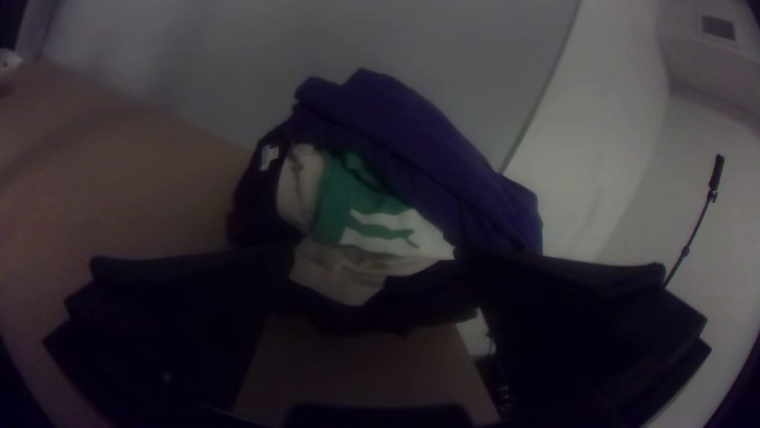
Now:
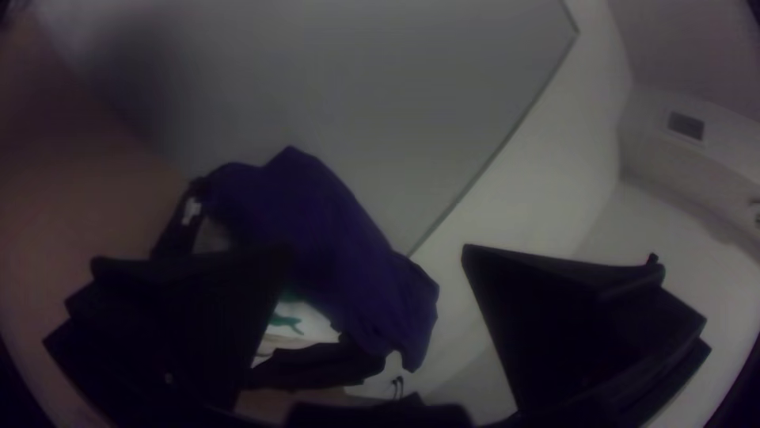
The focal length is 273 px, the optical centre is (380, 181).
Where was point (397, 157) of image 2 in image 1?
[459, 92]
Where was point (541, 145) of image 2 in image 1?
[590, 62]
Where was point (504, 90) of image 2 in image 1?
[542, 12]
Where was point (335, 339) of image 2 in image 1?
[450, 255]
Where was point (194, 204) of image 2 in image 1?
[271, 150]
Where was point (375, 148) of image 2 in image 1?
[435, 87]
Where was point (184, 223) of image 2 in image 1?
[263, 169]
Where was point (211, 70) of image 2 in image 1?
[254, 49]
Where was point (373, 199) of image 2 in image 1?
hidden
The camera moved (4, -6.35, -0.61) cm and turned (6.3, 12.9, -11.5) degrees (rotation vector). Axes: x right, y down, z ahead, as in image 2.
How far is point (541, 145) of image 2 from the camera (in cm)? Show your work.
In image 1: (590, 62)
Lens distortion: too large to triangulate
Depth by eye ≈ 87.4 cm
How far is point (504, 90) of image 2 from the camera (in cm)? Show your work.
In image 1: (542, 12)
Lens distortion: too large to triangulate
Depth by eye ≈ 75.7 cm
